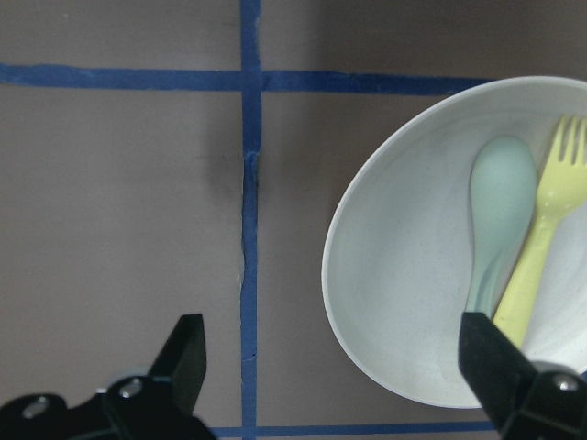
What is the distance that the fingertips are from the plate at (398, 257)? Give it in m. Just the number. 0.105
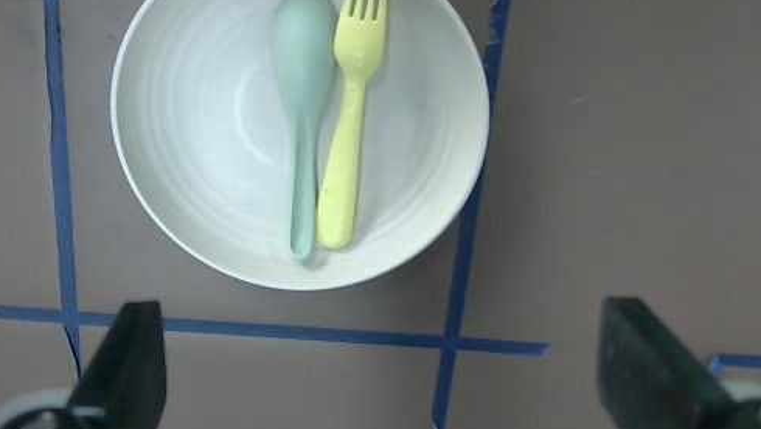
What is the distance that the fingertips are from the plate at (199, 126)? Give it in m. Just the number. 0.266
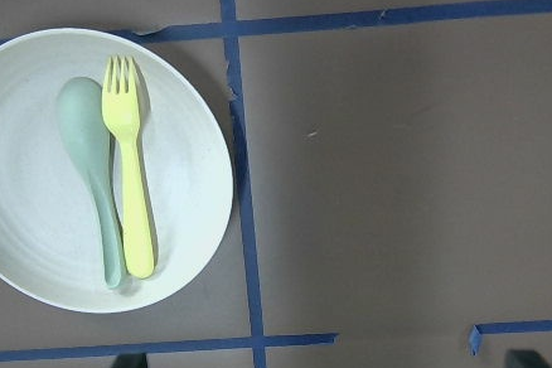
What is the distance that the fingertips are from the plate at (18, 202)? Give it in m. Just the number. 0.338
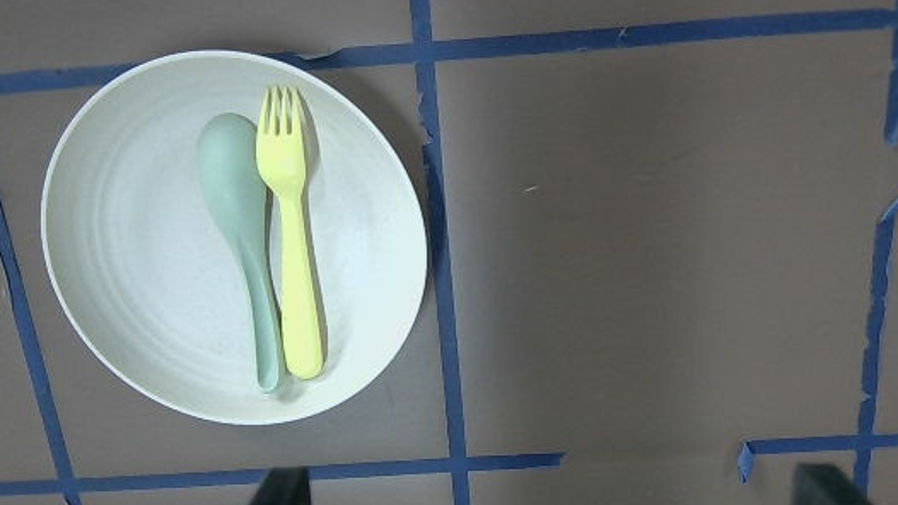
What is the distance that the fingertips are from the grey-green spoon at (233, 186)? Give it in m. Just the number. 0.304
